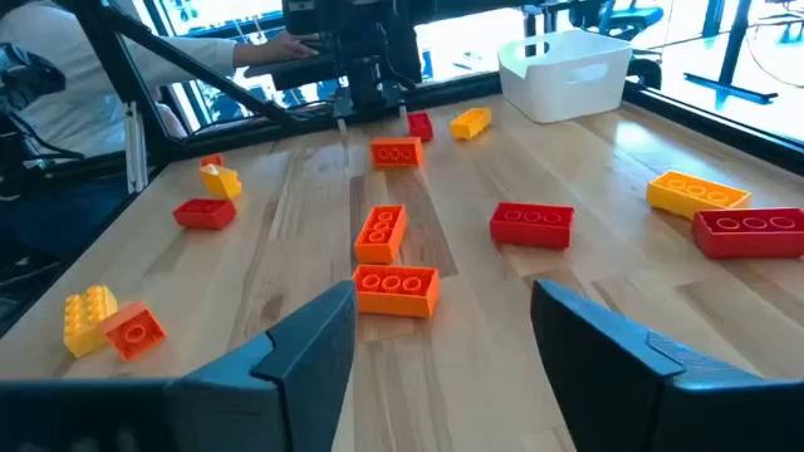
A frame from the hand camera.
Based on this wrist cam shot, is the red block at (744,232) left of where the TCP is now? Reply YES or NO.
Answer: NO
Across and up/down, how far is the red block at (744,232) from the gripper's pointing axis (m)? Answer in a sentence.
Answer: The in-plane displacement from the gripper axis to the red block at (744,232) amounts to 0.220 m to the right and 0.046 m down.
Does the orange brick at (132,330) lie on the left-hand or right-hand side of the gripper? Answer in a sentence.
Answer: The side of the gripper that the orange brick at (132,330) is on is the left.
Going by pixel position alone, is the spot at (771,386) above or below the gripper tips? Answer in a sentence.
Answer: In the photo, the spot at (771,386) is below the gripper tips.
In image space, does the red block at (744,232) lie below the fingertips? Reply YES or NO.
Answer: NO.
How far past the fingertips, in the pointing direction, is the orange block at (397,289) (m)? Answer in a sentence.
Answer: The axial distance from the jaws to the orange block at (397,289) is 0.166 m.
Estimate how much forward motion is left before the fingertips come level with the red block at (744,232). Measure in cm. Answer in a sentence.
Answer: The forward offset of the red block at (744,232) from the gripper's fingertips along the gripper's pointing direction is 16.5 cm.
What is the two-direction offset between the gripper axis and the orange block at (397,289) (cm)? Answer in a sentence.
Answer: To line the gripper up with the orange block at (397,289) in its own frame, it should move 2.0 cm to the left and 9.0 cm down.
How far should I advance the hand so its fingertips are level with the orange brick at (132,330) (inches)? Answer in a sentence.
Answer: The approach-axis offset between the TCP and the orange brick at (132,330) is 6.4 in.
